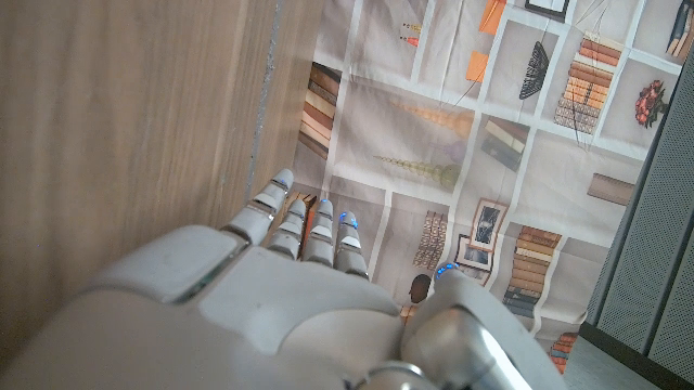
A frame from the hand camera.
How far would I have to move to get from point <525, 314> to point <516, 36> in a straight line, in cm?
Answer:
61.4 cm
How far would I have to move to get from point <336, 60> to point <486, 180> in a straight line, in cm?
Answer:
42.0 cm
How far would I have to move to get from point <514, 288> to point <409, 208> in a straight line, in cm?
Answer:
33.9 cm
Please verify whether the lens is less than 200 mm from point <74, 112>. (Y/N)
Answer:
Y
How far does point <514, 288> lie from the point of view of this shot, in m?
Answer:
I'd estimate 0.614 m.
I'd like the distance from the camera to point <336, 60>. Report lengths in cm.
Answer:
Approximately 51.4 cm.
